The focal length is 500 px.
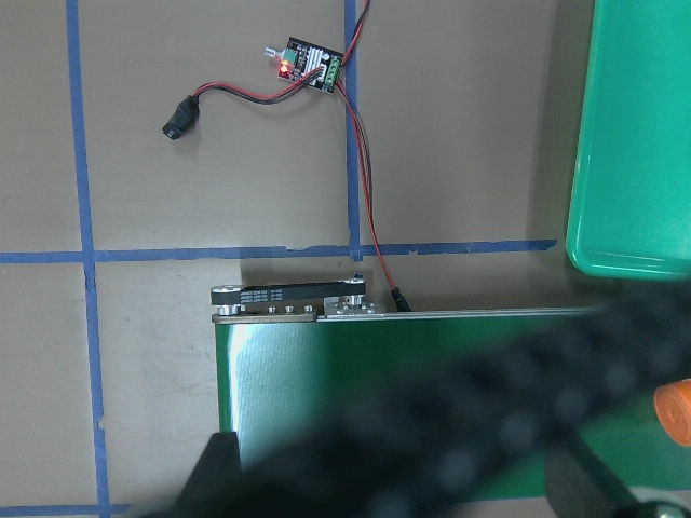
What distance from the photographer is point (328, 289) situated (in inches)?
16.11

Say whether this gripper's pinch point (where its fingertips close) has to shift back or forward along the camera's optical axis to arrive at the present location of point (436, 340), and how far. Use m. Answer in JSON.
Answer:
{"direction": "forward", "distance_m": 0.230}

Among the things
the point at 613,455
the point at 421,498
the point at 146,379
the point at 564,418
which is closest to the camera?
the point at 421,498

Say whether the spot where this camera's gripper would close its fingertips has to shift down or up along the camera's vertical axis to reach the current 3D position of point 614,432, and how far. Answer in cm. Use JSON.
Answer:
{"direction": "down", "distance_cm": 8.0}

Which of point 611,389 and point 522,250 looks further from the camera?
point 522,250

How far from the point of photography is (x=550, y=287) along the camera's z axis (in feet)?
1.526

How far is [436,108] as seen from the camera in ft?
1.469

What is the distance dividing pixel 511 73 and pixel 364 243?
0.200m

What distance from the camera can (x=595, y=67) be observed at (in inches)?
16.78

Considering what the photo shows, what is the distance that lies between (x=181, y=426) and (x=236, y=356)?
0.432 ft

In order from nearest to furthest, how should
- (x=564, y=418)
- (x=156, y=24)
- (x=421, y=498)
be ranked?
(x=421, y=498) → (x=564, y=418) → (x=156, y=24)

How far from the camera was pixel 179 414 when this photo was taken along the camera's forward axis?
46.4 cm

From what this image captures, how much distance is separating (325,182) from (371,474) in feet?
1.181

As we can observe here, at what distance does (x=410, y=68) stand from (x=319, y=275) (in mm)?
202

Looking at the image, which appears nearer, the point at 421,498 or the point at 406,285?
the point at 421,498

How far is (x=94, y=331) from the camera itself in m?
0.455

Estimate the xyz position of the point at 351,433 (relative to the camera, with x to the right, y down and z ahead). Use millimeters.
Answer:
(1, 40, 117)

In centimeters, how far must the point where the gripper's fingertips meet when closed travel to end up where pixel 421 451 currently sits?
4.3

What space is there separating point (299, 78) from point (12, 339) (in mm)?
350

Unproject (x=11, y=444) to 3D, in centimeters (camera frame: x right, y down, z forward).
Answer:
(-31.3, 17.0, 46.2)

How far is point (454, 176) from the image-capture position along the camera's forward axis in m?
0.454

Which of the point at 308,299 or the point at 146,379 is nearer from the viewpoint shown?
the point at 308,299

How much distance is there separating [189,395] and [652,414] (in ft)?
1.302

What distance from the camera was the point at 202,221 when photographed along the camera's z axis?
0.449 meters

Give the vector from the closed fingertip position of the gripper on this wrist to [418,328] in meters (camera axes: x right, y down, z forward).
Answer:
(0.042, -0.005, 0.229)

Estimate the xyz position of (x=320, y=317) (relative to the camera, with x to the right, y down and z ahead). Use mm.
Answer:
(-22, 45, 393)

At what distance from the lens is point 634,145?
0.455 meters
